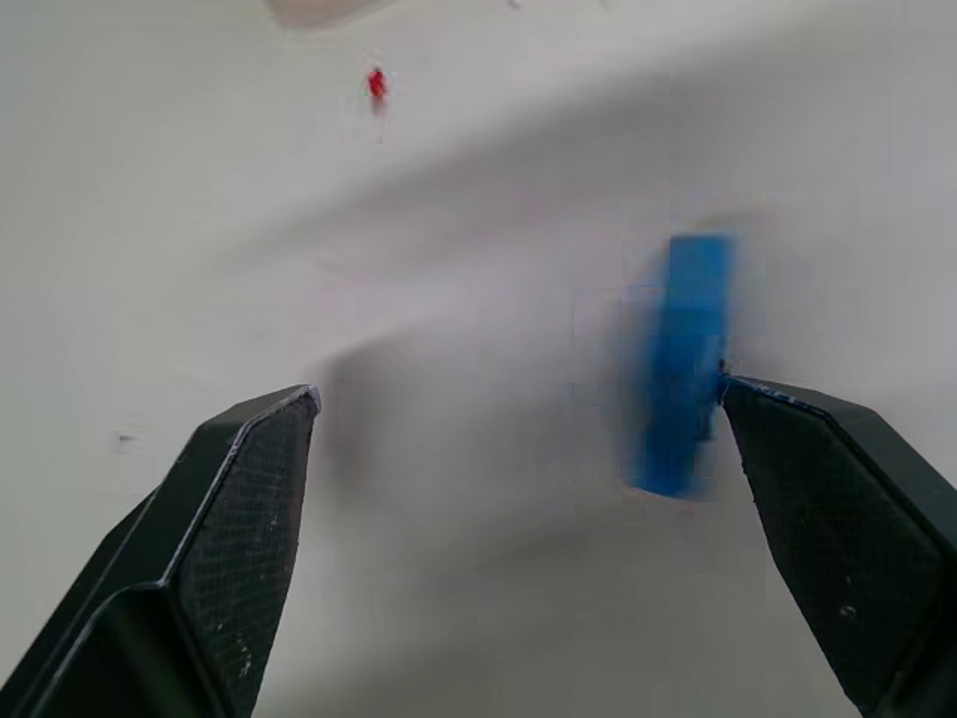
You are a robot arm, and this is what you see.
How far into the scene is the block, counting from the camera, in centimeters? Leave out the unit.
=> 10.5
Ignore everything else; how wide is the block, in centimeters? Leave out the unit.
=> 1.4
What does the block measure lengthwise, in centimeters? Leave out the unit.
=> 4.9
